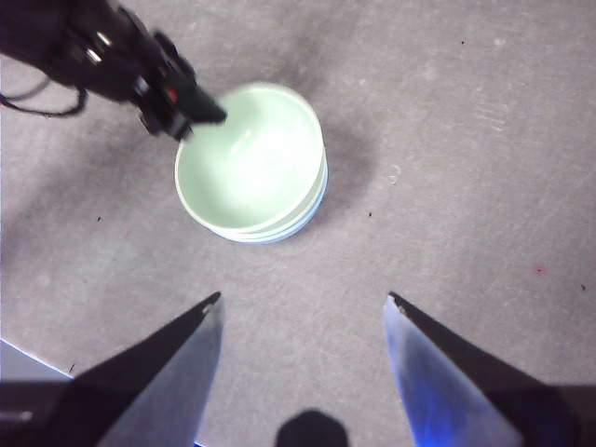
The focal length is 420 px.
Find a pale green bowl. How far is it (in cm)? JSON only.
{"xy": [247, 169], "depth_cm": 43.8}
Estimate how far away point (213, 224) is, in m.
0.37
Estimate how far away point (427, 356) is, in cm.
9.8
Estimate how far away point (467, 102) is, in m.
0.45
